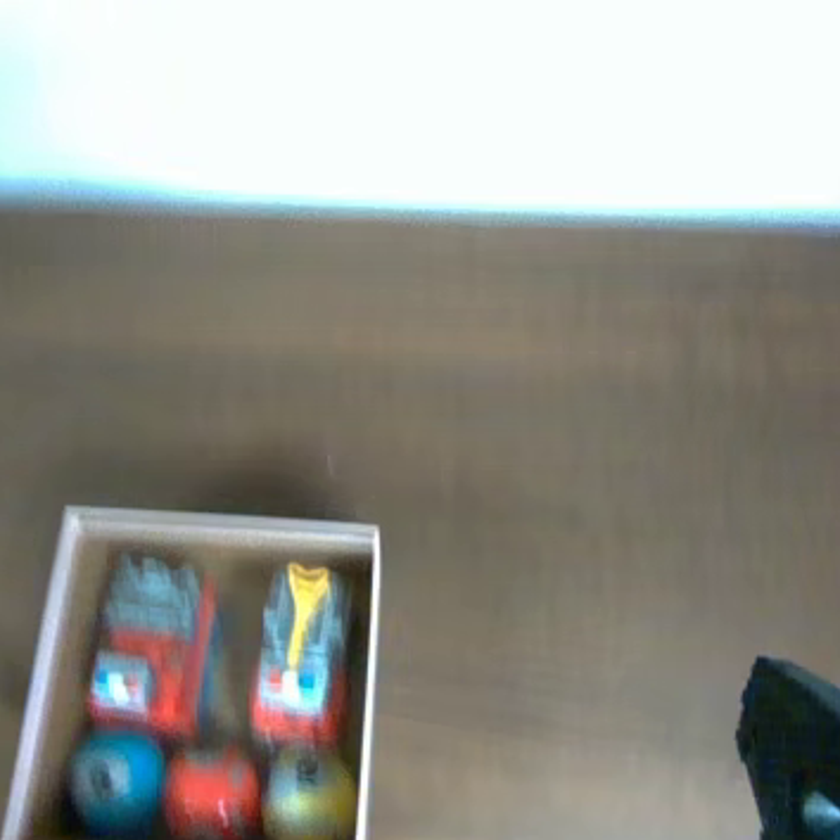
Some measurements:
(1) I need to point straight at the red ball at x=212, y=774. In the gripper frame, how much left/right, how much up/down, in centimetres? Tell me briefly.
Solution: Go 7.1 cm left and 30.3 cm down.
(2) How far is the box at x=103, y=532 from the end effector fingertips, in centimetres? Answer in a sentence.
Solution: The box at x=103, y=532 is located 42.1 cm from the end effector's fingertips.
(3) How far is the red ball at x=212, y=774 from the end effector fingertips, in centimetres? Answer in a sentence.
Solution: The red ball at x=212, y=774 is located 40.1 cm from the end effector's fingertips.
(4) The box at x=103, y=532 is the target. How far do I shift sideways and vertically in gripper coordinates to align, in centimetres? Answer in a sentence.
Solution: It's 14.6 cm left and 19.4 cm down in the gripper's frame.
